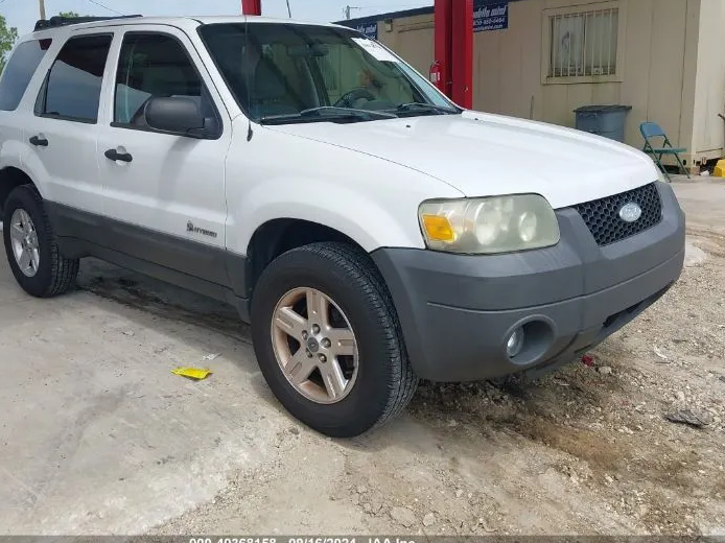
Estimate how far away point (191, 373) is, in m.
3.75
